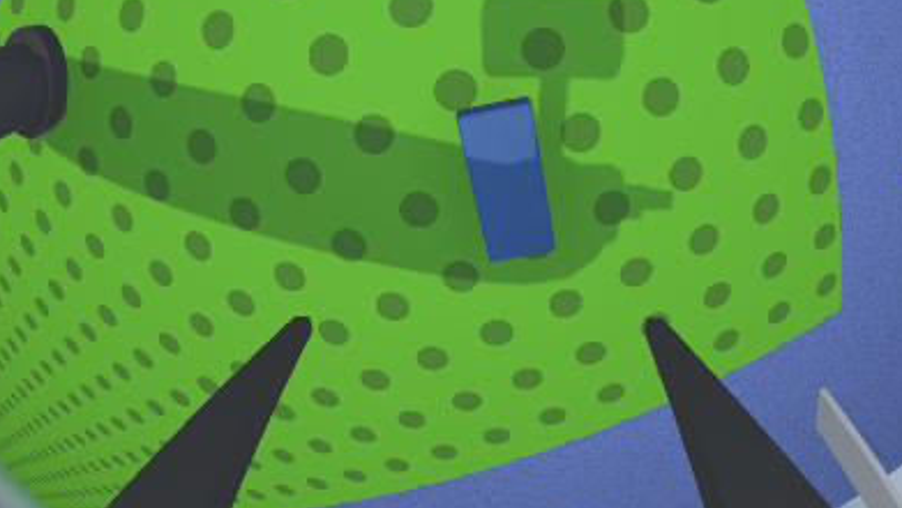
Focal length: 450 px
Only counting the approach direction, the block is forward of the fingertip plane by 12.9 cm.
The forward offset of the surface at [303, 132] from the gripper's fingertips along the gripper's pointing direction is 14.5 cm.
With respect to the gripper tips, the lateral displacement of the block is 1.0 cm to the right.
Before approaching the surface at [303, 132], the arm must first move 11.3 cm to the left and 2.7 cm up.
